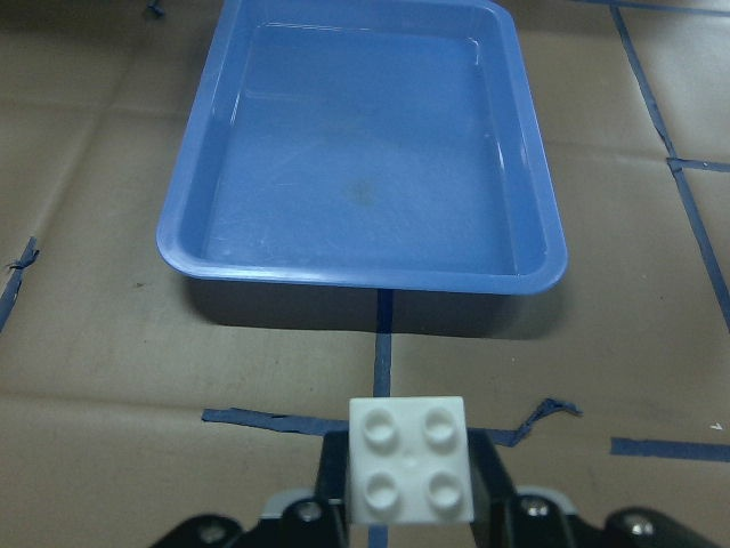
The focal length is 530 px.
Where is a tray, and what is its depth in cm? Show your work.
Location: (361, 151)
Edges: (185, 135), (542, 149)
Span in pixels = √((542 - 185)² + (149 - 135)²) = 357 px
True span ≈ 26.4 cm
Distance = focal length × true span / span in pixels = 530 × 26.4 / 357 = 39.2 cm
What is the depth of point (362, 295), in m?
0.35
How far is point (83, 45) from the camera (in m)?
0.48
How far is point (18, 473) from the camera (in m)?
0.28
